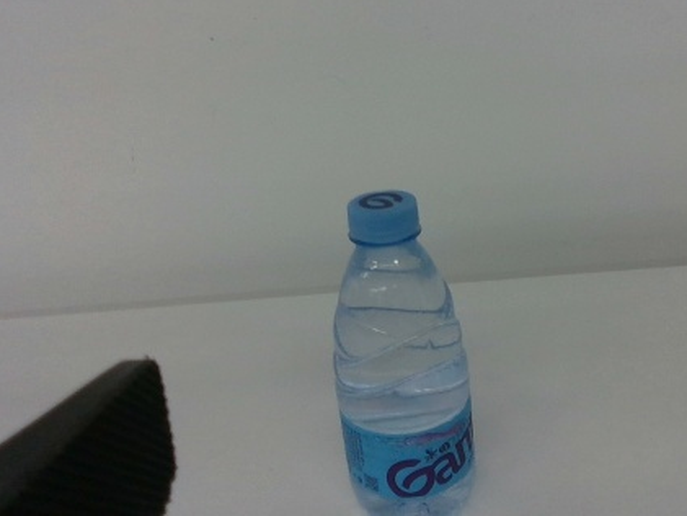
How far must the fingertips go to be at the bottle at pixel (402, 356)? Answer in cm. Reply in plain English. The gap from the gripper tips to the bottle at pixel (402, 356) is around 20.2 cm.
